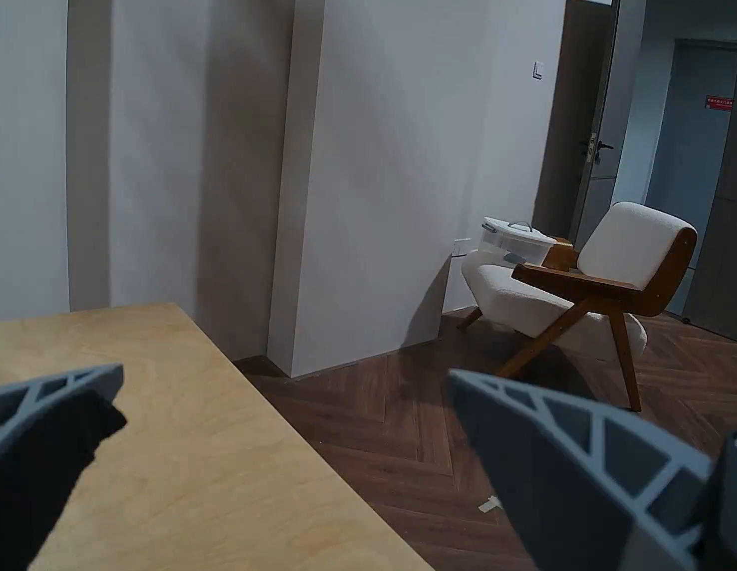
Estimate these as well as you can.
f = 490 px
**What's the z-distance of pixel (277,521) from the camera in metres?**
0.30

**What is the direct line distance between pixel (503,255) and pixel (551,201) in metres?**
1.14

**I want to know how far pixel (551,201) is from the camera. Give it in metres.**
3.14

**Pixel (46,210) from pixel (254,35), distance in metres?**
0.90

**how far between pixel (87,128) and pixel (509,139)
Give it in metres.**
2.16

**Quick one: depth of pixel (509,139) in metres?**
2.68

